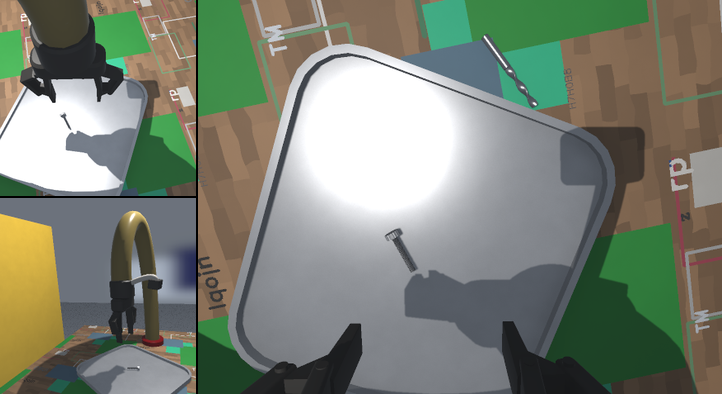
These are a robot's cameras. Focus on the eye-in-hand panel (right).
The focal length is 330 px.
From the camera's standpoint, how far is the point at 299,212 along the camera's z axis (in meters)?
0.265

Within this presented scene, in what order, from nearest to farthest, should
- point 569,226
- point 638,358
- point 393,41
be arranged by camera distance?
point 393,41 → point 569,226 → point 638,358

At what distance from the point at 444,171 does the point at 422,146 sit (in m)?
0.027

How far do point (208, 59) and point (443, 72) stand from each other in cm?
17.9

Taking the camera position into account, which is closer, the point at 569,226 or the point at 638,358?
the point at 569,226

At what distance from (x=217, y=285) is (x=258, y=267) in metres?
0.042

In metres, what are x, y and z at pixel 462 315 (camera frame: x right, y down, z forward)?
(0.002, 0.103, 0.283)

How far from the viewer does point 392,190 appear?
0.265 metres

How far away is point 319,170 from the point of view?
260 millimetres

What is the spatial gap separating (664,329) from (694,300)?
0.120 feet

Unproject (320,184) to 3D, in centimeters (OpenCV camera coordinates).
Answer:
(-11.3, -1.0, 26.2)

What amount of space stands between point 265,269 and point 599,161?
0.951 ft

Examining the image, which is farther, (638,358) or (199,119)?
(638,358)

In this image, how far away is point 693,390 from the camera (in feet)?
1.000

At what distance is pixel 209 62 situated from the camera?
9.79 inches

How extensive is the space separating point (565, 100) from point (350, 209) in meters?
0.194

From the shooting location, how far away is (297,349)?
28.3 centimetres

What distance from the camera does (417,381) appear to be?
29.1 centimetres

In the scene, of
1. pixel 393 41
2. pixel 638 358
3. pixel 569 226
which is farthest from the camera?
pixel 638 358

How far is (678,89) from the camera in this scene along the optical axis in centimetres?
26.2

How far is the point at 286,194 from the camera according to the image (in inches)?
10.34

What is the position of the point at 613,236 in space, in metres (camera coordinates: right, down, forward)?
(0.132, 0.034, 0.280)
